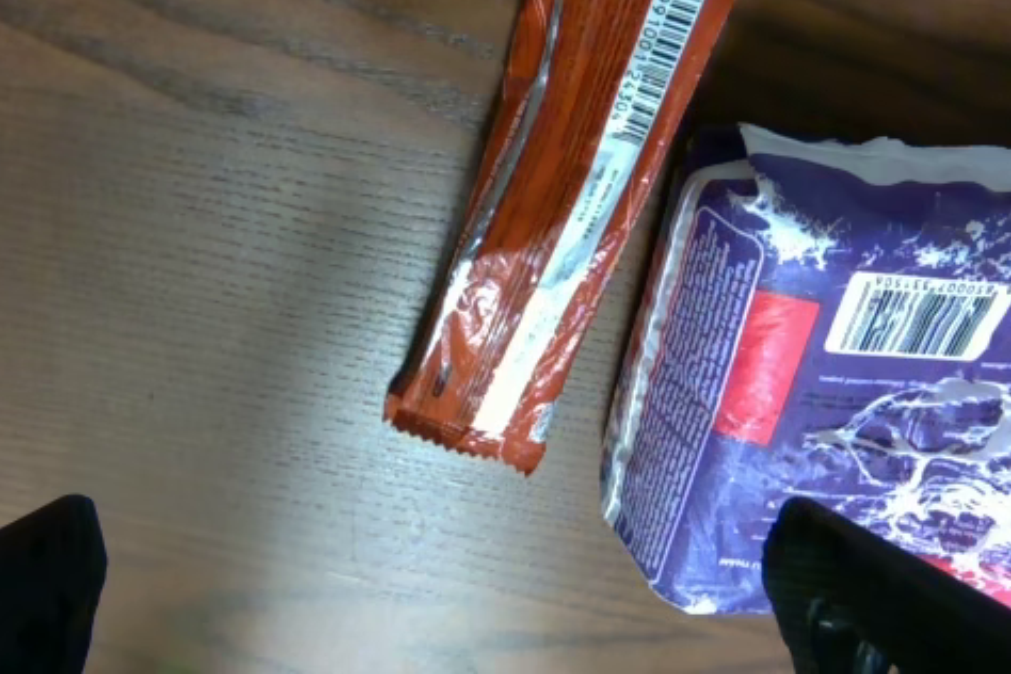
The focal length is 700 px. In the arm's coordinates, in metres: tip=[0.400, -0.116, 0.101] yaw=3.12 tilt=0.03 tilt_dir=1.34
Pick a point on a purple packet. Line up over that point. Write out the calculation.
Purple packet: at (864, 374)
Where the gripper would land: (433, 220)
Offset right in the image ≈ 0.092 m
Offset up in the image ≈ -0.009 m
Image right, in the arm's axes = (cos(yaw), sin(yaw)) = (cos(3.12), sin(3.12)) = (-1.000, 0.022)
Image up, in the arm's axes = (-sin(yaw), cos(yaw)) = (-0.022, -1.000)
Move = offset right * image right + offset up * image up = 0.092 * (-1.000, 0.022) + (-0.009) * (-0.022, -1.000) = (-0.092, 0.011) m
Goal = tip + move = (0.400, -0.116) + (-0.092, 0.011) = (0.308, -0.105) m
Length of the move = sqrt((-0.092)^2 + 0.011^2) = 0.093 m
Lined up already (within 0.02 m)? 0.093 >= 0.02, so no
